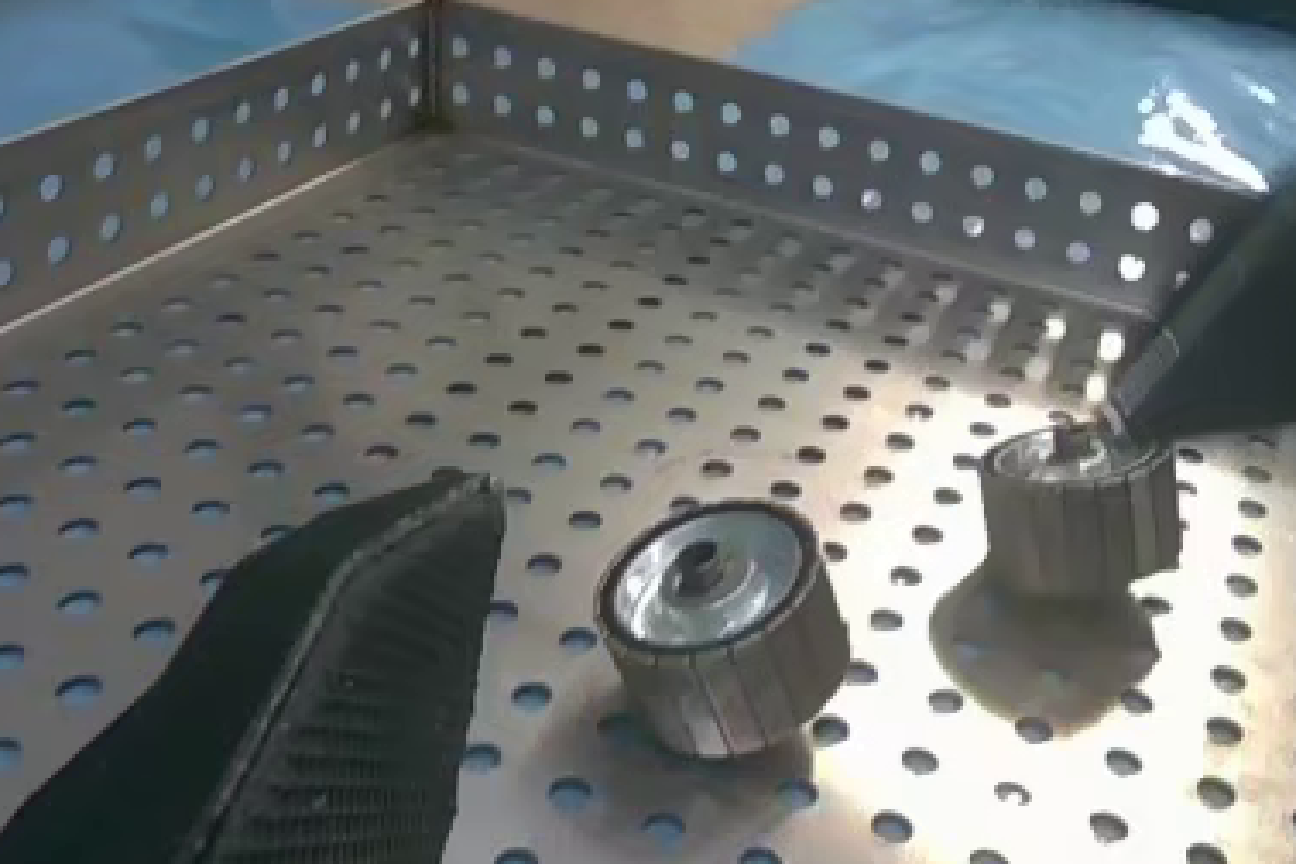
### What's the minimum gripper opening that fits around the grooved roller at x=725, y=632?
3.1 cm

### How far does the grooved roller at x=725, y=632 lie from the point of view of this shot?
18.8 cm

